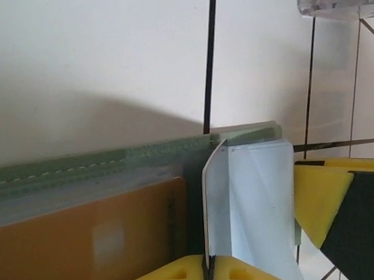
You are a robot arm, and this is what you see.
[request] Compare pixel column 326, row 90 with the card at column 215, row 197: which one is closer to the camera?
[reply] Going with the card at column 215, row 197.
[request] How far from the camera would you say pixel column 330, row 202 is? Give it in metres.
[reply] The depth is 0.147 m.
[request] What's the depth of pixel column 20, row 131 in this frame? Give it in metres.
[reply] About 0.079 m.
